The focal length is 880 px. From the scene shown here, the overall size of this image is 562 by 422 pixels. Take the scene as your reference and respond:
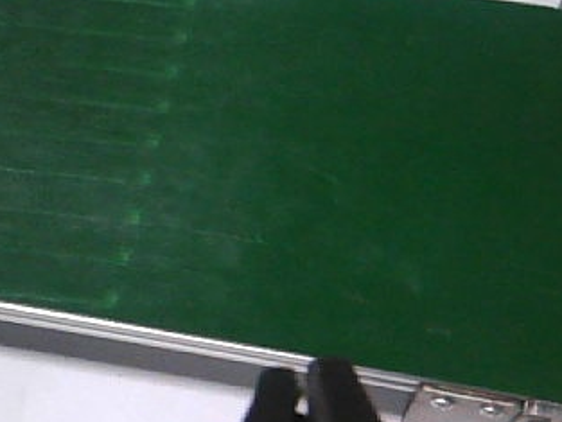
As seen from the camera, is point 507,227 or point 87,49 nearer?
point 507,227

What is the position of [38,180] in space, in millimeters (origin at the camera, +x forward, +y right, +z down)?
(311, -84, -11)

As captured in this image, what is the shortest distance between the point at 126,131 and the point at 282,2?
7.8 cm

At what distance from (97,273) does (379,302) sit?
0.09m

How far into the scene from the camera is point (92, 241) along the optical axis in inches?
11.89

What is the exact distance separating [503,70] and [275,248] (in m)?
0.11

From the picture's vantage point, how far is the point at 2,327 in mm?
316

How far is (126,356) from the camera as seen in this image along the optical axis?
327 mm

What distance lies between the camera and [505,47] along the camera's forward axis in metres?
0.33

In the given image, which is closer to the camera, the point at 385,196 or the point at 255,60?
the point at 385,196

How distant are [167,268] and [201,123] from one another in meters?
0.06

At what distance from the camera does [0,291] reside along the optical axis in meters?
0.30

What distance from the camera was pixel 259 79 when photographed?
0.32 meters

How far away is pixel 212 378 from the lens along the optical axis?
340 millimetres

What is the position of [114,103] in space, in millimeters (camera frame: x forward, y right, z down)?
(321, -60, -39)

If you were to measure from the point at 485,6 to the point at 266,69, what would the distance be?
8.7 centimetres

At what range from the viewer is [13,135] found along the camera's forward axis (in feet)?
1.04

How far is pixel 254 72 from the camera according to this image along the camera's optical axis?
1.065ft

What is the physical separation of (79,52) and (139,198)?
0.06 meters

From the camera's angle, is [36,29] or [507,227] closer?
[507,227]

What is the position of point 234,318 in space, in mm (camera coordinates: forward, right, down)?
(291, -15, 35)
